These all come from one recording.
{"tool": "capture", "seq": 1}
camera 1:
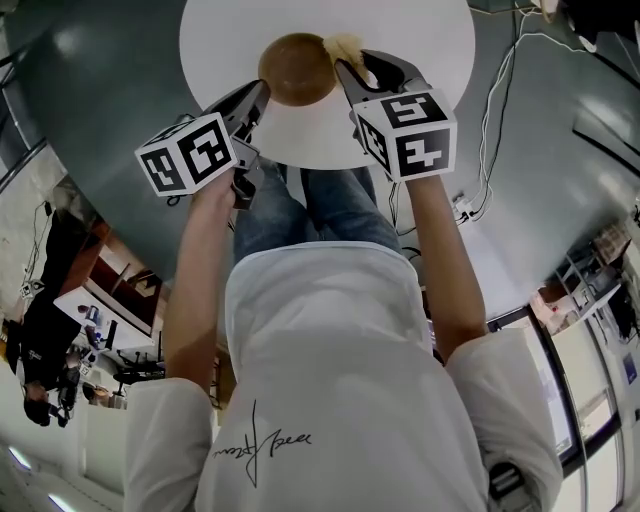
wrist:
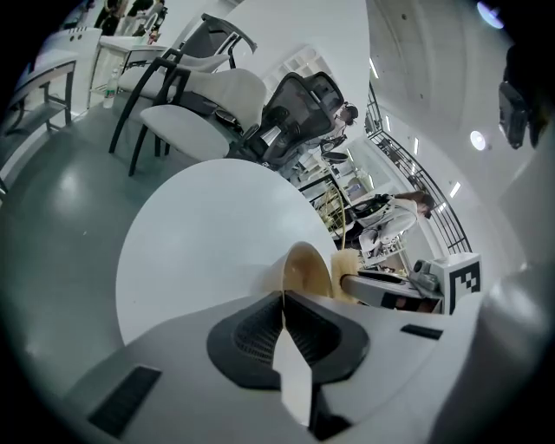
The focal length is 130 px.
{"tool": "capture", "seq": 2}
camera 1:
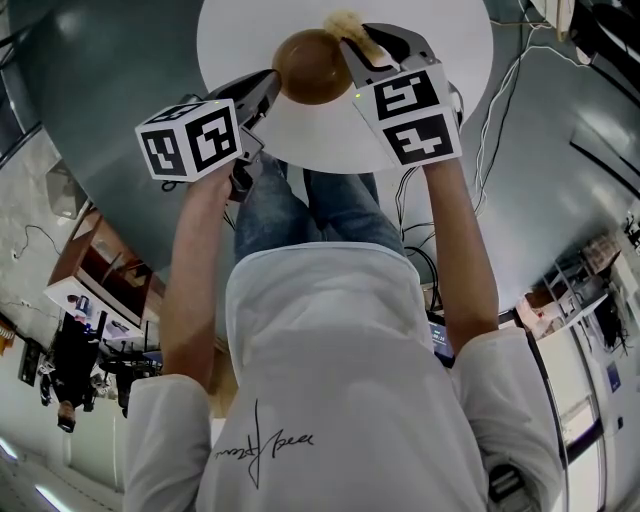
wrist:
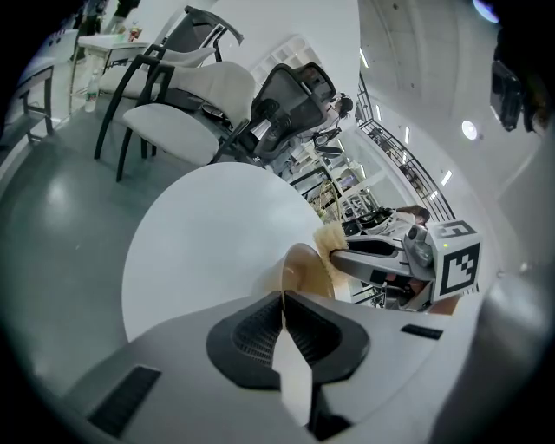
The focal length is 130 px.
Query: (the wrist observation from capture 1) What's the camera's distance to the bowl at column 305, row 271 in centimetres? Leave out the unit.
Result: 16.8
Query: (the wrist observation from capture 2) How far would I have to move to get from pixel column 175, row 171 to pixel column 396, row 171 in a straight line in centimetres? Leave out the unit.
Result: 517.1
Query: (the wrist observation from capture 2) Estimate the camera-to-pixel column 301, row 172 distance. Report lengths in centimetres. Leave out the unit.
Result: 343.5
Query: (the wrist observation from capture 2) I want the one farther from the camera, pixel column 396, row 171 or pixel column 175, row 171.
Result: pixel column 396, row 171
